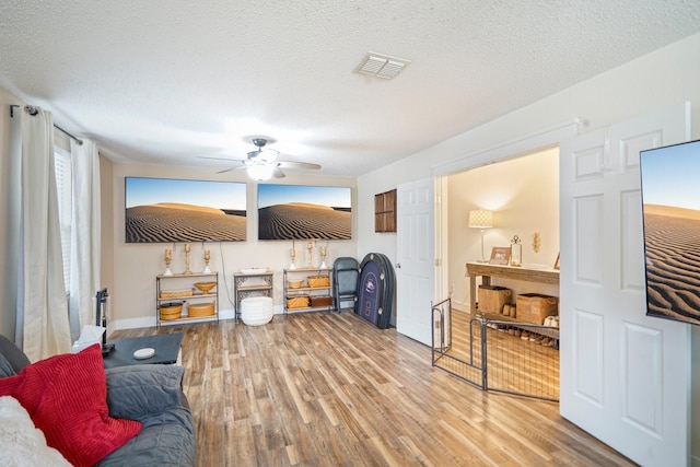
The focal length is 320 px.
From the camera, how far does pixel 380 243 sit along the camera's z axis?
5402 millimetres

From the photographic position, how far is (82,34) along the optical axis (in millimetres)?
1729

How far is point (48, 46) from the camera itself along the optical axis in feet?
6.04

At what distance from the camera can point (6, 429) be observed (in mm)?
1106

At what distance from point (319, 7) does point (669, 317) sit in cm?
236

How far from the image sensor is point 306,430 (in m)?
2.31

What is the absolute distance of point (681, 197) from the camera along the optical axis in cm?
161

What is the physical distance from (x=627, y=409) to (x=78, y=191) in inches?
199

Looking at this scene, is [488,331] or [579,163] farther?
[488,331]

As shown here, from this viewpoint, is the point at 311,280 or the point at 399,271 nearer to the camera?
the point at 399,271

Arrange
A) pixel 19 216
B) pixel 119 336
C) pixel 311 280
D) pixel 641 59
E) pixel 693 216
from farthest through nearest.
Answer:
1. pixel 311 280
2. pixel 119 336
3. pixel 19 216
4. pixel 641 59
5. pixel 693 216

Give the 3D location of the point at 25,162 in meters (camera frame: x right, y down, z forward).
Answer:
(-2.40, -0.53, 2.38)

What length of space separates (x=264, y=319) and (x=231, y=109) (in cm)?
326

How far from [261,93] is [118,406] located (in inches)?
86.1

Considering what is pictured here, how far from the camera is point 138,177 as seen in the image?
4.89 m

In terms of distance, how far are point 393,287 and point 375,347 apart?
116 centimetres

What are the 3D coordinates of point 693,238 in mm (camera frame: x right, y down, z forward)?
(1678, 27, 1573)

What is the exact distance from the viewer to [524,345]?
412 cm

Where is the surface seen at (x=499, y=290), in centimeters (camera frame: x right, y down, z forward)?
(226, 86, 487)

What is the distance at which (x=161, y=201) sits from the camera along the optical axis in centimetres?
500

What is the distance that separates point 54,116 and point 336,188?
392 centimetres

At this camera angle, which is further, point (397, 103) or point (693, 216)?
point (397, 103)

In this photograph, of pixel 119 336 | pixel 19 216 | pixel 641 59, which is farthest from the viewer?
pixel 119 336
